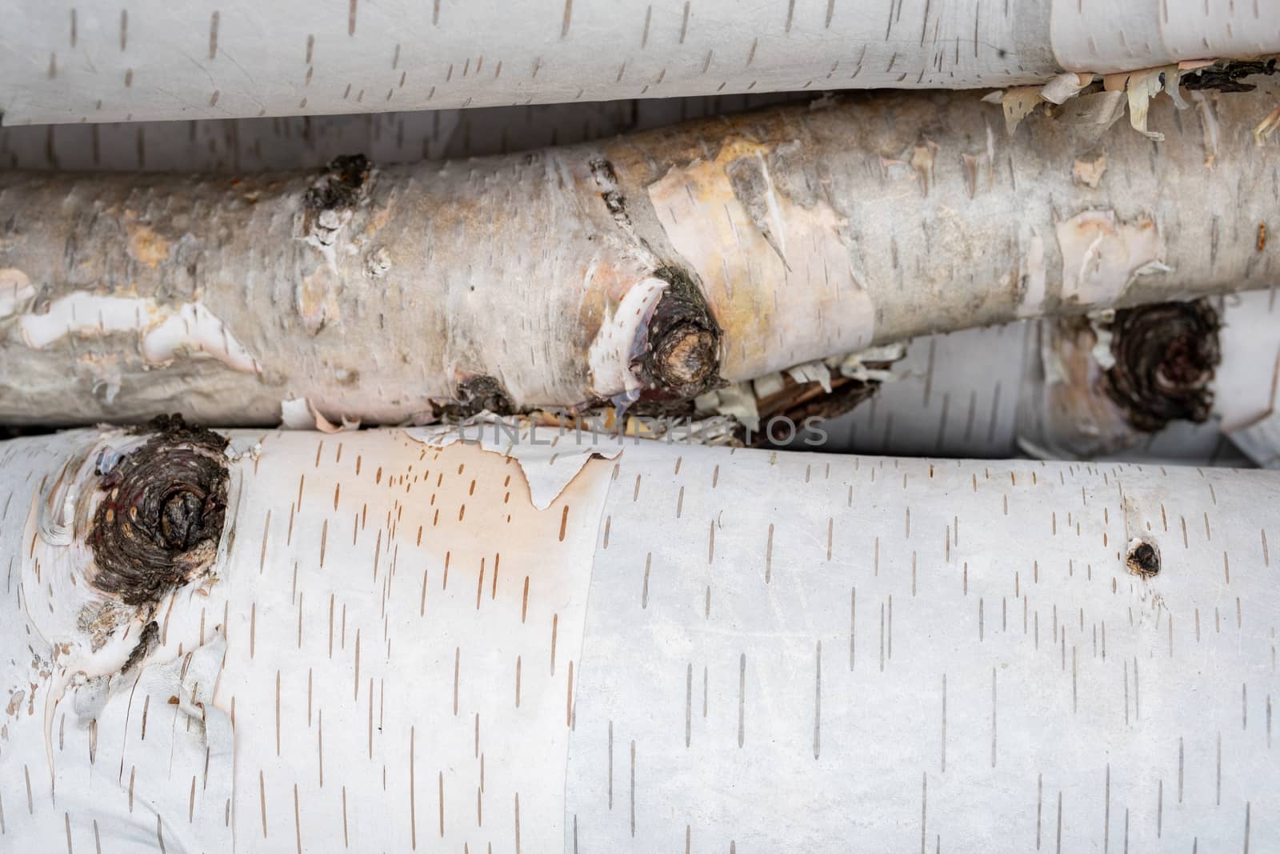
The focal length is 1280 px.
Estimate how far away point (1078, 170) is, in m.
0.291
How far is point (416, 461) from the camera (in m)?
0.284
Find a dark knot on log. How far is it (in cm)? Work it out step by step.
Location: (160, 512)
Opposite edges: (122, 599), (198, 428)
Size in the image = sqrt((198 - 122)**2 + (599 - 428)**2) = 187 px
Physical size ~ 4.0 cm
Depth = focal length * physical size / size in the image = 1280 * 4.0 / 187 = 27.4 cm
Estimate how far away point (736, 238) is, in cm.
28.7
